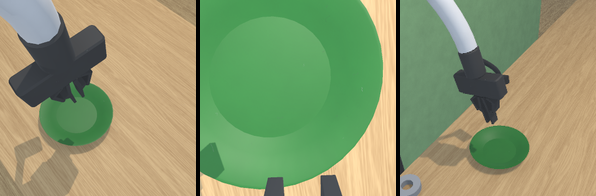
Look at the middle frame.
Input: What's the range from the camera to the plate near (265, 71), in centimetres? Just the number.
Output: 21.2
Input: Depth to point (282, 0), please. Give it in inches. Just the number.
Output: 7.7
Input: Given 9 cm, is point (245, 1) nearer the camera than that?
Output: Nope.
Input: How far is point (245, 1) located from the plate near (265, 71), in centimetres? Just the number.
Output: 5.6
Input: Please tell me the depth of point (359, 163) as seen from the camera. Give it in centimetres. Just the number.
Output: 26.5
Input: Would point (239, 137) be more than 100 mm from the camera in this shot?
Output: Yep.
